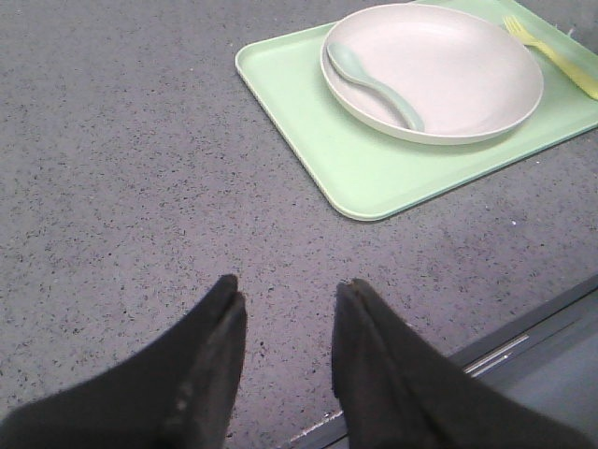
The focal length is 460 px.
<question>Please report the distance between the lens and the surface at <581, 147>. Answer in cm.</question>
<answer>~44.1 cm</answer>
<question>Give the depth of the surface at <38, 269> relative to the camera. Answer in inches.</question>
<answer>~13.6 in</answer>
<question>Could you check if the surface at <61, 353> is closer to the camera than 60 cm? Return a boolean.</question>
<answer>True</answer>
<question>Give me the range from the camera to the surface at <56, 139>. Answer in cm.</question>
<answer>~43.0 cm</answer>
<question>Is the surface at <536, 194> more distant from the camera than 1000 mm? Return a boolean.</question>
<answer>False</answer>
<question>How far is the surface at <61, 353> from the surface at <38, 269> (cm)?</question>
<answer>~7.2 cm</answer>
